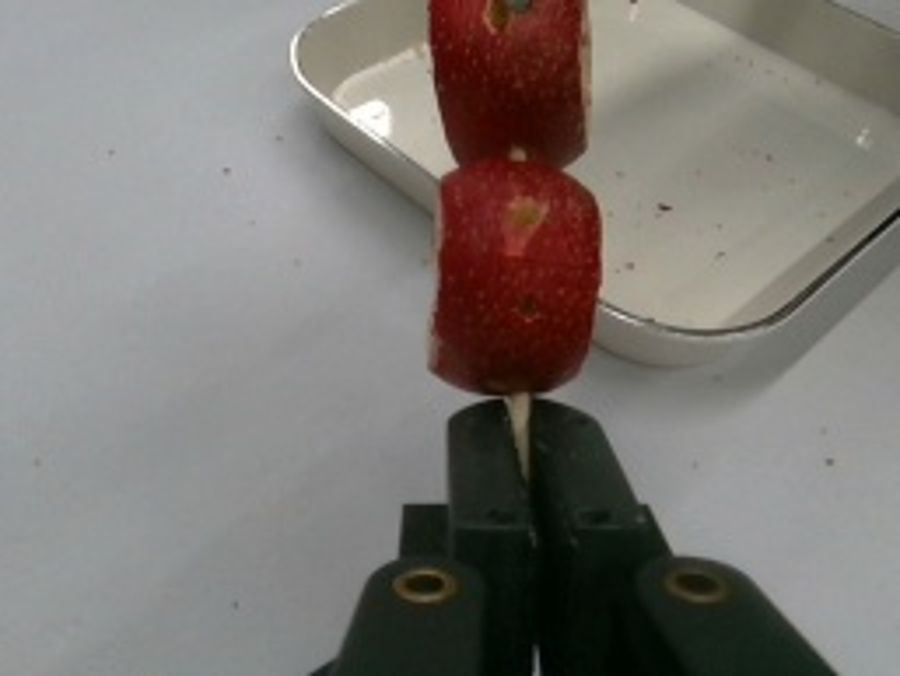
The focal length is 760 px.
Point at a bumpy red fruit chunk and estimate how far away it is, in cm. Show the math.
Pixel: (516, 225)
Endpoints: (510, 395), (522, 164)
Size in the image = sqrt((522 - 510)^2 + (395 - 164)^2) = 231 px
Physical size ≈ 2.5 cm
Distance = focal length * physical size / size in the image = 760 * 2.5 / 231 = 8.2 cm
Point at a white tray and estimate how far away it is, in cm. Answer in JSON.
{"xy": [789, 124], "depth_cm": 21.9}
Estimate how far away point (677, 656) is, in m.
0.058
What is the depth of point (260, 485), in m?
0.148
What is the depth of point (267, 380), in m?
0.162
